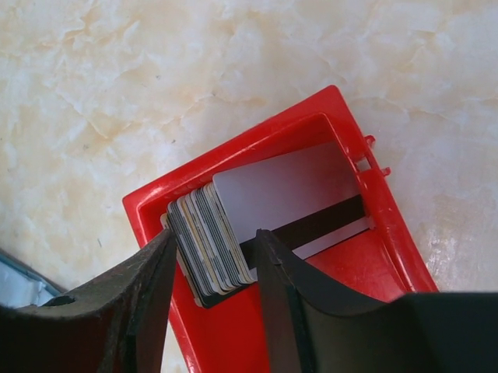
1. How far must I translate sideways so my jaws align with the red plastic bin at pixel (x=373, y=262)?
I'd say 0.093 m right.
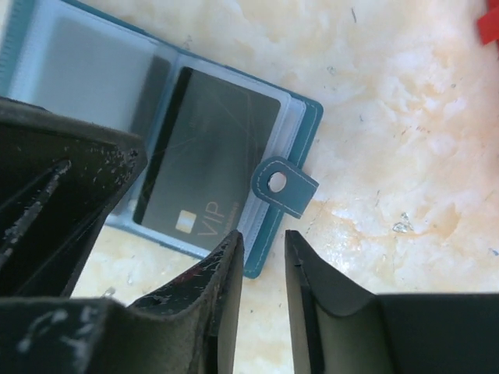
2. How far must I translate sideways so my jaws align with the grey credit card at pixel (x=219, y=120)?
I'd say 0.023 m left.
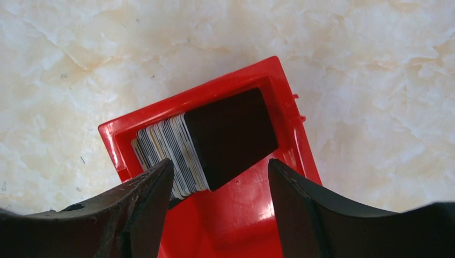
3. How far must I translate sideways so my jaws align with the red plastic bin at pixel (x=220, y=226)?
I'd say 0.004 m left.
